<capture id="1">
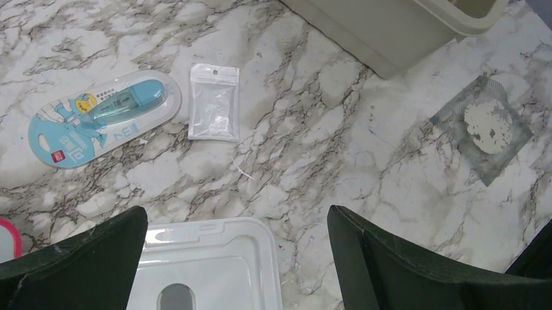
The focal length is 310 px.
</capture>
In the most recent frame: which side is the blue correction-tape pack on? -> left
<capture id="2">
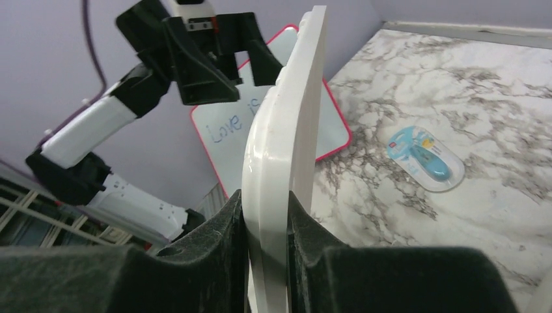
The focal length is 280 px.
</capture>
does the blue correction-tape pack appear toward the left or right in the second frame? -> right
